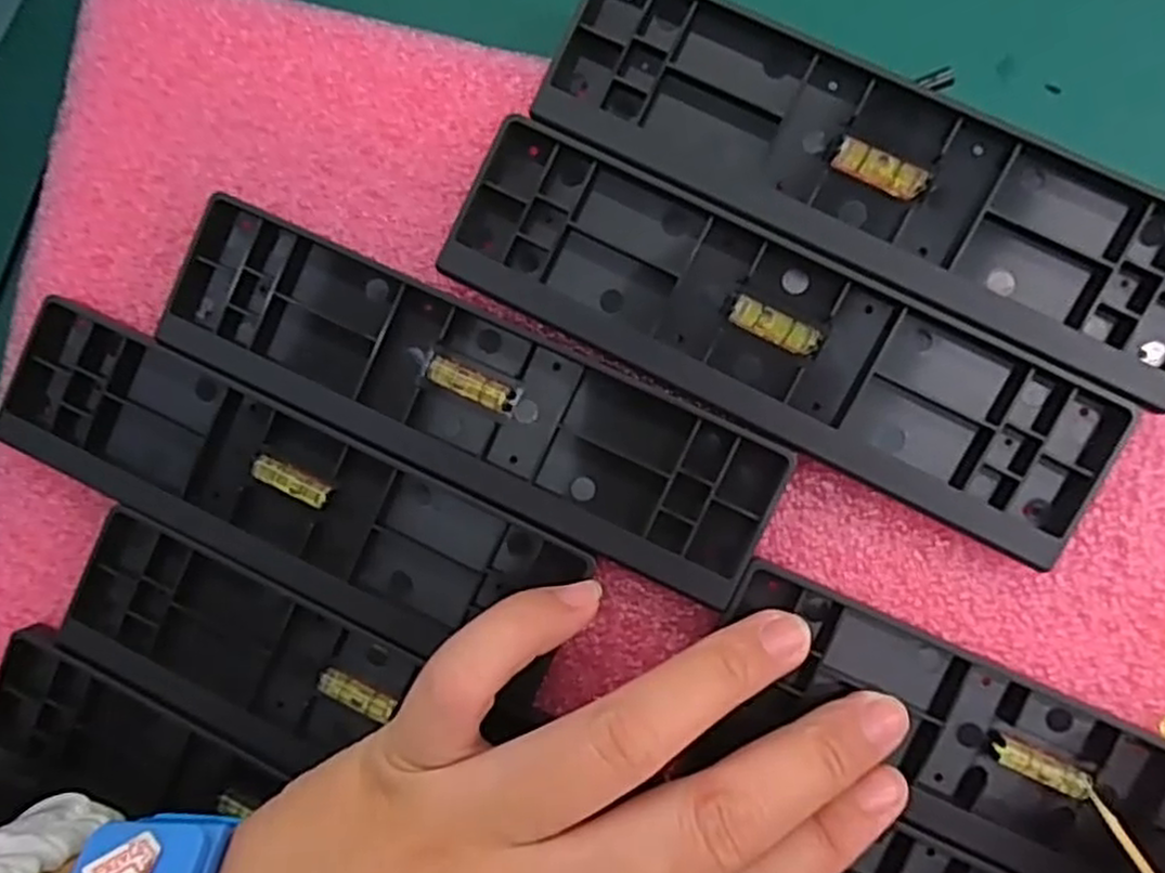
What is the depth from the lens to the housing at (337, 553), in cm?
20.0
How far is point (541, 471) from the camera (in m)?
0.191
